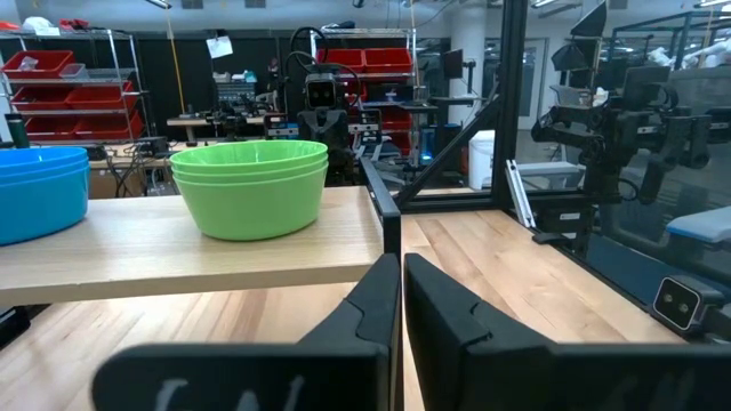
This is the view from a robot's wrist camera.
How far must I push the gripper forward so the fingertips line up with the green bowl near (244,211), in inches?

That'd be 5.4in.

Straight-line distance, gripper fingertips to the blue mini bowl near (64,169), in inches?

Close to 12.1in.

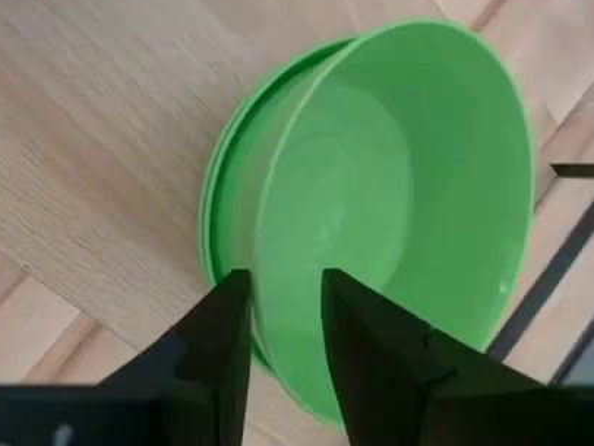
How far must I push the gripper forward so the fingertips line up with the green bowl near (375,179), in inches?

That'd be 3.5in.

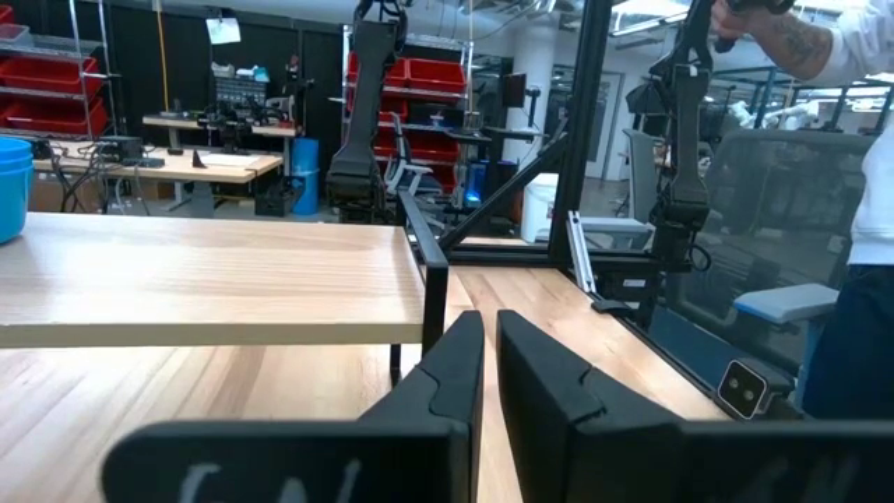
How far must I push the gripper forward so the fingertips line up with the blue bowl near (14,179), in inches?

That'd be 7.0in.

